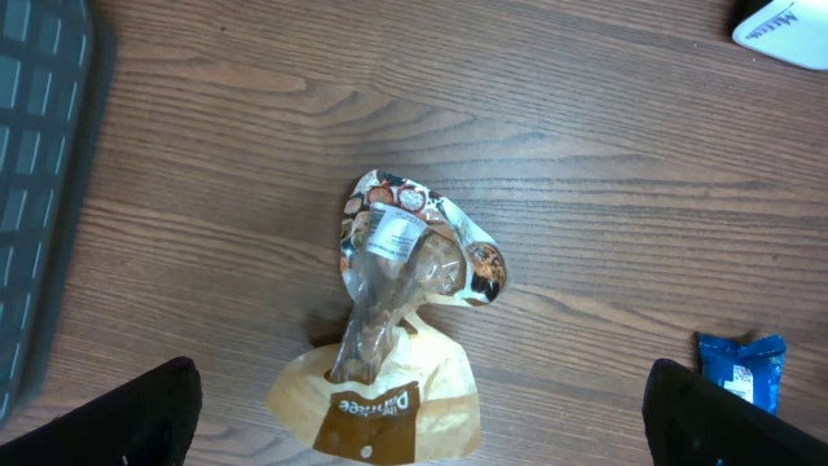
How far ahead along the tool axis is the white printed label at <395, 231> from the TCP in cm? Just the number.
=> 19.1
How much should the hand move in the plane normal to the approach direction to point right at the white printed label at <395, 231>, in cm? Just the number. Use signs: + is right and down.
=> [-1.4, 5.3]
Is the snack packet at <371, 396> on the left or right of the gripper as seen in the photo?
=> left
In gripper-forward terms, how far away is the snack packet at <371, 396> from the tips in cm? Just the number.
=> 14.0
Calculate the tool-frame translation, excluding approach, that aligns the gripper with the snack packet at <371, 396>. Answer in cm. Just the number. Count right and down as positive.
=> [-3.0, 15.5]
